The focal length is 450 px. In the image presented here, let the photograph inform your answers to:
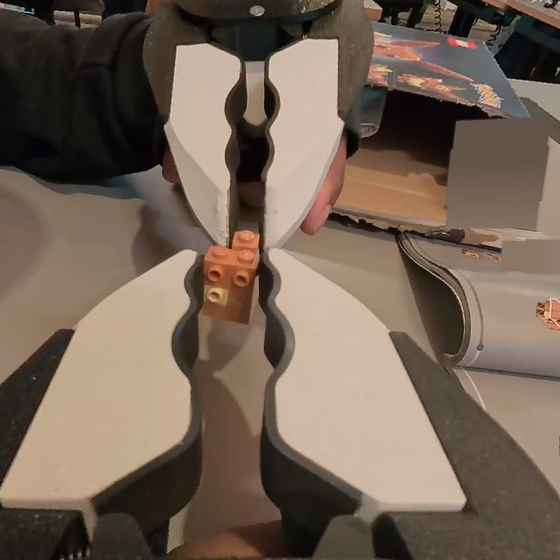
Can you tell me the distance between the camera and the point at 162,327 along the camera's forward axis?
9.2 cm

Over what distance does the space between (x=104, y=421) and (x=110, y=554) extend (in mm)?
22

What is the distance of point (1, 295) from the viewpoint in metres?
0.235

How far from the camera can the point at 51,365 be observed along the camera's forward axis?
0.080 m

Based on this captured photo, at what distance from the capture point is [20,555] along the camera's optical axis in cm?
5.2

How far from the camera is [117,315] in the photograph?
94 mm

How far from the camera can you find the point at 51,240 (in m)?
0.277

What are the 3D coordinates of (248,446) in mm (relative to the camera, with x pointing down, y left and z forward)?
(75, 16, 198)

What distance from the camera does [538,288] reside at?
0.262 meters

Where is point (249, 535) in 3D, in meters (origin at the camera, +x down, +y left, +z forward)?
(0.097, 0.013, 0.168)

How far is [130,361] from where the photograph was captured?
0.273 ft

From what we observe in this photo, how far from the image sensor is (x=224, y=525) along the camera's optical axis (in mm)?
171

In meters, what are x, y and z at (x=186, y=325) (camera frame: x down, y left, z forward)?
(0.010, 0.021, 0.095)
